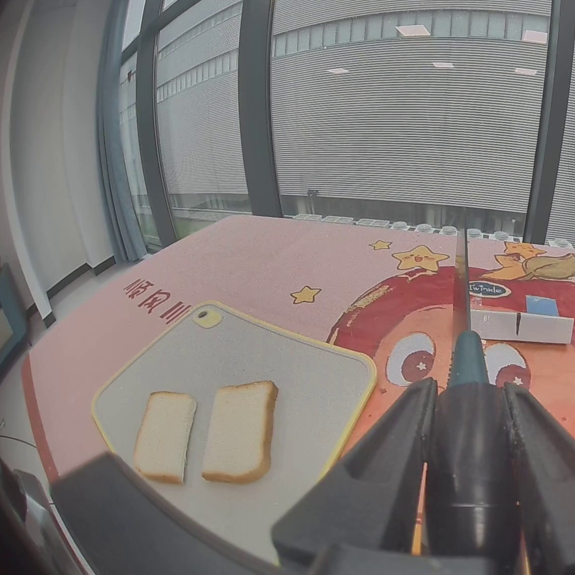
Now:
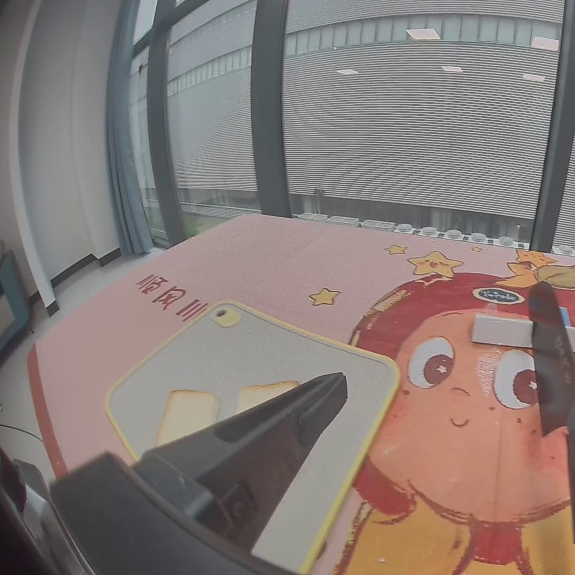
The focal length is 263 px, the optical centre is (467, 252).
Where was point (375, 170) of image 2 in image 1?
[366, 169]
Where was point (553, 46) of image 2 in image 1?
[544, 39]
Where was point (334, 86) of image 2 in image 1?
[323, 86]
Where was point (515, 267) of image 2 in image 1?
[503, 259]
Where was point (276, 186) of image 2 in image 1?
[266, 188]
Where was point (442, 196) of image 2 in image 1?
[436, 193]
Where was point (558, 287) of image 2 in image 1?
[546, 279]
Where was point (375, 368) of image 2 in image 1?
[352, 366]
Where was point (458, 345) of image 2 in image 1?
[439, 341]
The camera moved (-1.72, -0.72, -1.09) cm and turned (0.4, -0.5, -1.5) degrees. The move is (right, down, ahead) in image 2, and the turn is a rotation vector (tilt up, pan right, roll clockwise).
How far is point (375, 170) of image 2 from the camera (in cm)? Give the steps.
In image 1: (366, 169)
Lens distortion: too large to triangulate
Estimated depth ≈ 122.0 cm
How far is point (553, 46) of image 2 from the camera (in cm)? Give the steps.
In image 1: (544, 39)
Lens distortion: too large to triangulate
Estimated depth ≈ 89.4 cm
